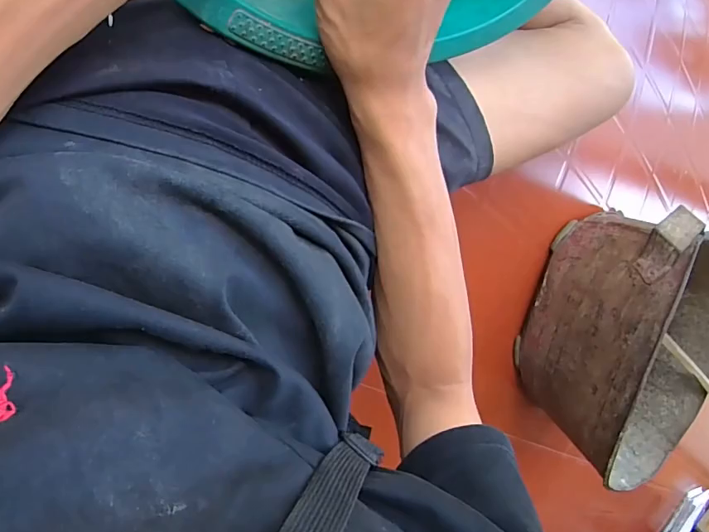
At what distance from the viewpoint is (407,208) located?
12.05 inches

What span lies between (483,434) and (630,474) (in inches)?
19.24

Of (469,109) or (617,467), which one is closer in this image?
(469,109)

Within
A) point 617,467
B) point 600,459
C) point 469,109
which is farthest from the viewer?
point 617,467

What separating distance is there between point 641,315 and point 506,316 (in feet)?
0.637

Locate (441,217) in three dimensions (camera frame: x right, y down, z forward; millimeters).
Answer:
(57, -31, 322)

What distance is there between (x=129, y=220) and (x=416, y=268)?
0.187 meters

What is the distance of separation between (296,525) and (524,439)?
65.4cm

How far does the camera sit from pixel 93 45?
0.224m

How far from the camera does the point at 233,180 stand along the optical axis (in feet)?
0.774

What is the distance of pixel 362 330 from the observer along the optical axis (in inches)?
11.02

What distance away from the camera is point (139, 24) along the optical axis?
23.3cm

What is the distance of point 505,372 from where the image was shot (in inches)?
27.16

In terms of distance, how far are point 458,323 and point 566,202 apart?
0.387 metres

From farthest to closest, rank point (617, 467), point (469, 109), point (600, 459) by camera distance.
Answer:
point (617, 467)
point (600, 459)
point (469, 109)

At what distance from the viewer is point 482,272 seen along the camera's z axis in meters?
0.599

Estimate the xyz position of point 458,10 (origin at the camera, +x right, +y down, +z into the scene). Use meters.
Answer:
(0.085, -0.172, 0.318)

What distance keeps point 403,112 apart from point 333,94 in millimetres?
52

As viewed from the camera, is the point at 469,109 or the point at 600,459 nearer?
the point at 469,109

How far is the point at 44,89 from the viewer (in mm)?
208

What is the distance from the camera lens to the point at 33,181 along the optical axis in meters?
0.184

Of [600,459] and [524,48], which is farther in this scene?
[600,459]

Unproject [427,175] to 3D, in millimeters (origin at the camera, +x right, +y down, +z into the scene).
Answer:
(46, -53, 304)
